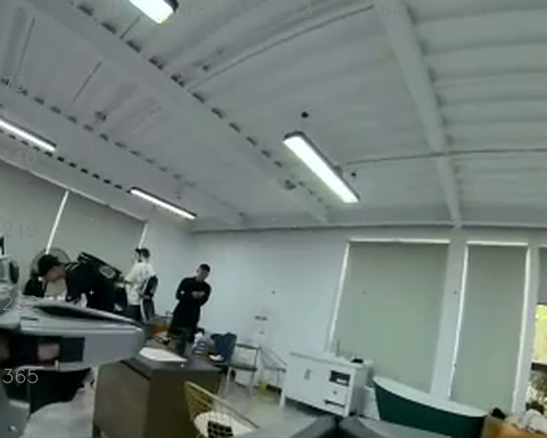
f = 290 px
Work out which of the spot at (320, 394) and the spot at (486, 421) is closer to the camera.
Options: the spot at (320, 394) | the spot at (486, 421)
the spot at (486, 421)
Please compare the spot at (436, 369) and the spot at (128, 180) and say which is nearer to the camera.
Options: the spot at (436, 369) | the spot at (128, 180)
the spot at (436, 369)
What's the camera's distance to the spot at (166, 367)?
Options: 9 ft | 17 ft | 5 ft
5 ft
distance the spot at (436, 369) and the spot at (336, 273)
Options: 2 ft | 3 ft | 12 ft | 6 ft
6 ft
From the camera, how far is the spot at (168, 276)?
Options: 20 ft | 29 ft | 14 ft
20 ft
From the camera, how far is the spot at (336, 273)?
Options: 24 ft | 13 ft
13 ft
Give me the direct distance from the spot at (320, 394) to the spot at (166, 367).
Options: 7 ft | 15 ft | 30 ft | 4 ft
7 ft
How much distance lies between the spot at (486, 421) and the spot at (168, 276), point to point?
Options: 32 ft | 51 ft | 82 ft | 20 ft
20 ft
